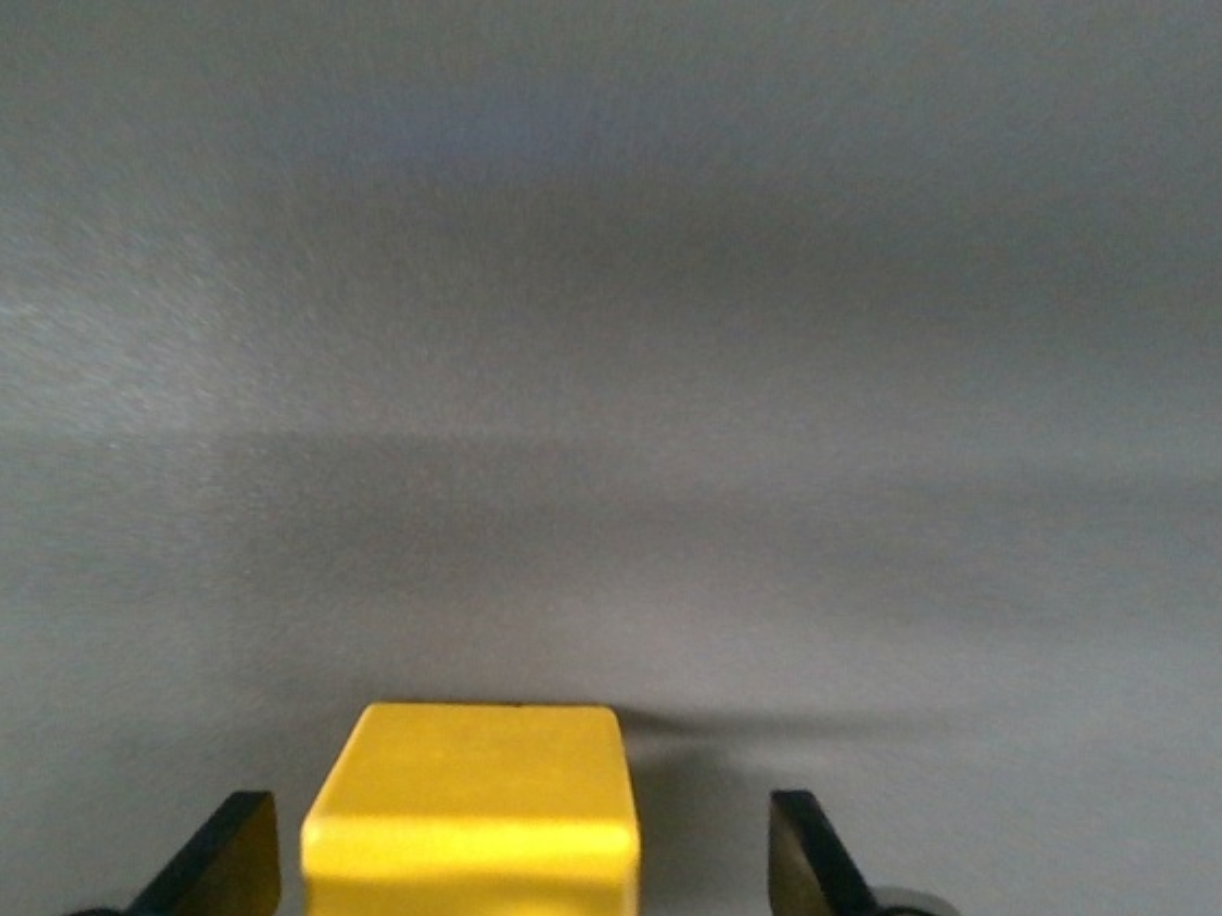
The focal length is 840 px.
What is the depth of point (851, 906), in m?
0.113
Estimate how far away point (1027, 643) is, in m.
0.166
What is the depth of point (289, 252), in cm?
15.1
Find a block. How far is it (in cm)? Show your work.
Location: (472, 830)
Endpoints: (304, 872), (637, 872)
Apparent size = 637 − 304 = 333 px
True size ≈ 4.6 cm
Distance from the camera = focal length × true size / apparent size = 840 × 4.6 / 333 = 11.6 cm
